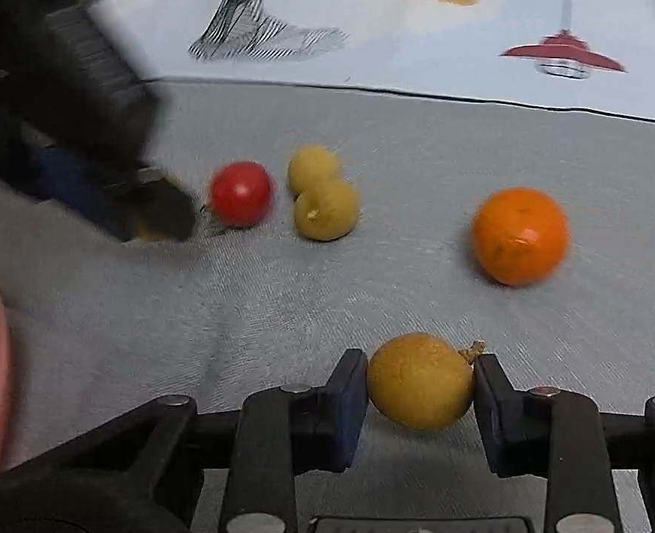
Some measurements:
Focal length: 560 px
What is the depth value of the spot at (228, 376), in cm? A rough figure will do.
approx. 21 cm
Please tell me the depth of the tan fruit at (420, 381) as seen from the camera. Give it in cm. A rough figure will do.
approx. 12 cm
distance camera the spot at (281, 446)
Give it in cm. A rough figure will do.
approx. 8 cm
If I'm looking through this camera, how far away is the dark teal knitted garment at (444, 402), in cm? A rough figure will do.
I can't answer that: there isn't a dark teal knitted garment in the photo.
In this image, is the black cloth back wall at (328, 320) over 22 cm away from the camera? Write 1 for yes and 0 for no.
No black cloth back wall in view, so I can't say.
